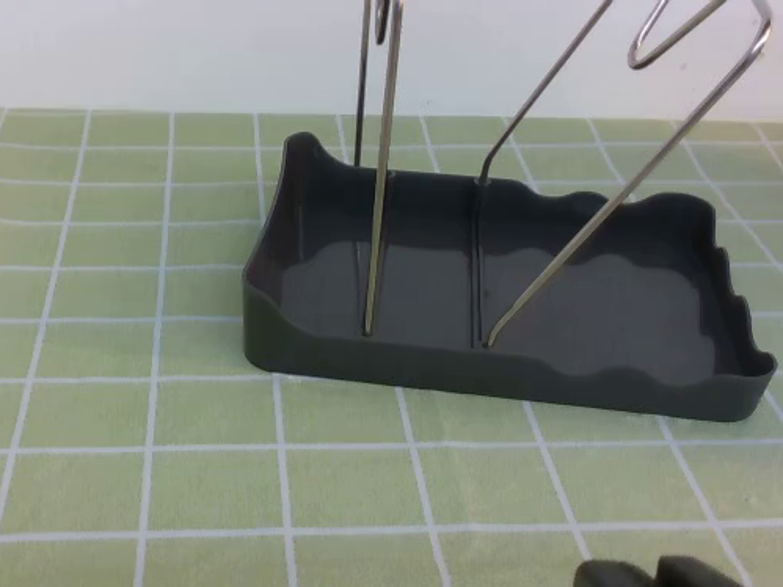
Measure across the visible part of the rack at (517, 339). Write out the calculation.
True size ≈ 21.8 cm
Opposite edges: (272, 210), (711, 210)
Size in the image = 711 − 272 = 439 px
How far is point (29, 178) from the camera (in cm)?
52.2
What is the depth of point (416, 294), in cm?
44.3
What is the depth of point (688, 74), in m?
0.575
